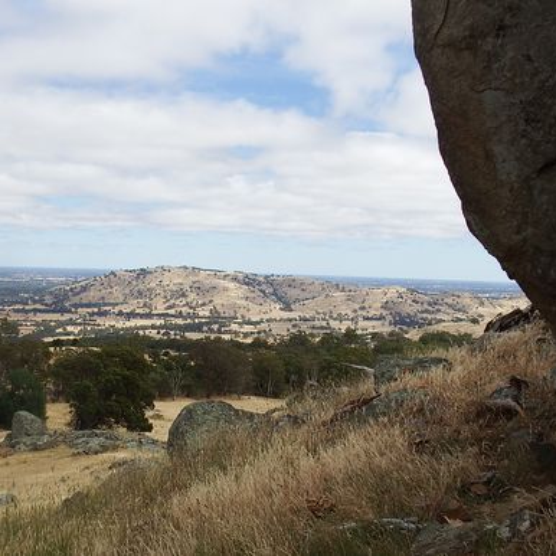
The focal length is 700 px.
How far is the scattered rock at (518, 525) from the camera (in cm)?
392.6
